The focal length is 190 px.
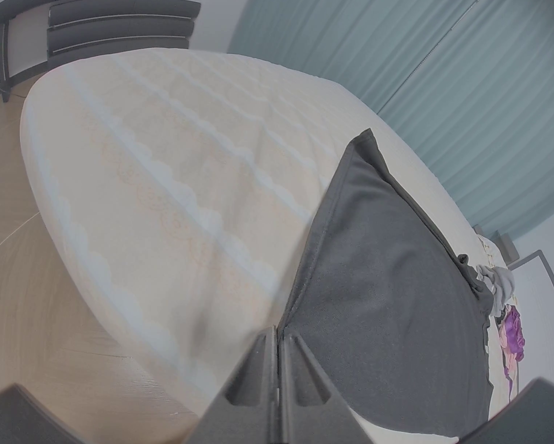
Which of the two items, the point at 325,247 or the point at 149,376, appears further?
the point at 325,247

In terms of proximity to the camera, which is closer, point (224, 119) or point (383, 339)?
point (383, 339)

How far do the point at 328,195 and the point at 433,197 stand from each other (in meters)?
0.622

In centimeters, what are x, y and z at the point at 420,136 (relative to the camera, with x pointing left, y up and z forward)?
(-108.9, 67.3, 116.2)

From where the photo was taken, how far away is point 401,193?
33.1 cm

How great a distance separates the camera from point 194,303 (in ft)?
0.325

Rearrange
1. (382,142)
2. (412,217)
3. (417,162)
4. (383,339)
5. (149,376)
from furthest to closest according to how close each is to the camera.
1. (417,162)
2. (382,142)
3. (412,217)
4. (383,339)
5. (149,376)

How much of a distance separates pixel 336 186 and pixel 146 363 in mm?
246

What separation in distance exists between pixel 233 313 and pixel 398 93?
169.8 centimetres

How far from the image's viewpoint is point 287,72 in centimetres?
54.7

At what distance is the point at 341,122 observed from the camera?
1.409 feet

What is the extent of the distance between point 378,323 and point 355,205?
0.449 ft

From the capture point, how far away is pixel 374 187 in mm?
281

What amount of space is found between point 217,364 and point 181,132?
7.60 inches

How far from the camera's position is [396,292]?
173mm

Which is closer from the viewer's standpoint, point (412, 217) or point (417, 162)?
point (412, 217)

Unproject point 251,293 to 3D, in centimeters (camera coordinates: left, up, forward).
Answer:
(1.7, -4.6, 11.8)

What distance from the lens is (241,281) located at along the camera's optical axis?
119 mm

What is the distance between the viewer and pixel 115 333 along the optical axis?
79 mm

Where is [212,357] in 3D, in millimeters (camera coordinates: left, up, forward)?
(36, -75, 87)

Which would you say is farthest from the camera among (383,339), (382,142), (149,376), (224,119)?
(382,142)

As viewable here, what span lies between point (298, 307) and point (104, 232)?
5.34 inches

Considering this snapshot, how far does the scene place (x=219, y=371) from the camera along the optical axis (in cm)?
8.5
